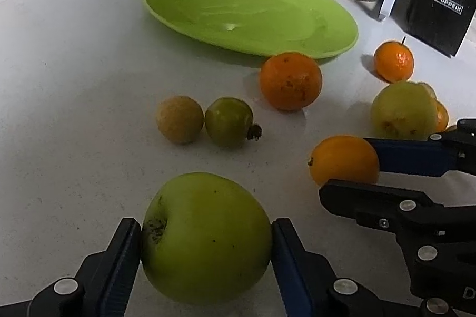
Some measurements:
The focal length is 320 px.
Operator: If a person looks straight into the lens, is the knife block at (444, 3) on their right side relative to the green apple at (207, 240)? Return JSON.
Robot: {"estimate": "no"}
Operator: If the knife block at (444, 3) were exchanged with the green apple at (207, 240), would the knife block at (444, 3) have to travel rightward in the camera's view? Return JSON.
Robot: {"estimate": "no"}
